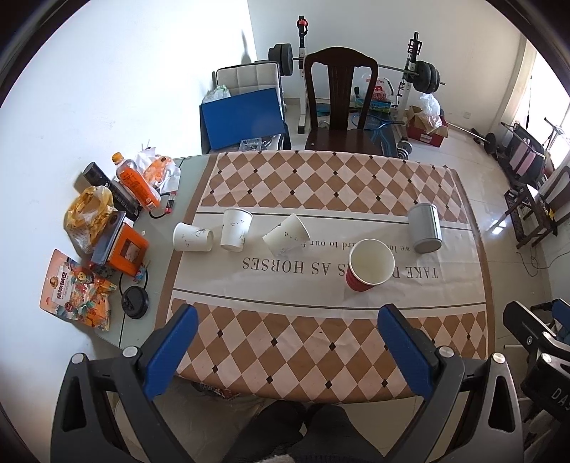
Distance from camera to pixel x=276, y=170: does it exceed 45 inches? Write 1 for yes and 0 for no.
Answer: 0
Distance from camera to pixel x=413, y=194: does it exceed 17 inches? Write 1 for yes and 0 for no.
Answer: 1
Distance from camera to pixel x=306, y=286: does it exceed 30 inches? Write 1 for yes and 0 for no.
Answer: 0
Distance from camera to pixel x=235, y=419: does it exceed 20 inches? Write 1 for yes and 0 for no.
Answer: 1
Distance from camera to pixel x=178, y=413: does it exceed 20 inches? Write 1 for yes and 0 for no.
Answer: 1
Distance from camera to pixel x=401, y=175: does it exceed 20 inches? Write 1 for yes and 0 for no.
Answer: 1
